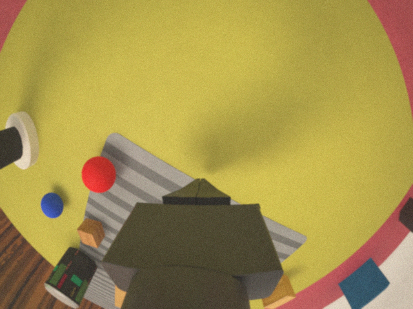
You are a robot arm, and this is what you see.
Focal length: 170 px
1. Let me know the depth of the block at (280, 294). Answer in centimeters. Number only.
21.8
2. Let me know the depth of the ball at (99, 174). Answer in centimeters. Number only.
14.3
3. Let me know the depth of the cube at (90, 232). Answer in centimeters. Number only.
18.1
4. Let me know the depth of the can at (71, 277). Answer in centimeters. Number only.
17.2
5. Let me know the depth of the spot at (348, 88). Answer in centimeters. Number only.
15.2
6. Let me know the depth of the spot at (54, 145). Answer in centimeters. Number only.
16.8
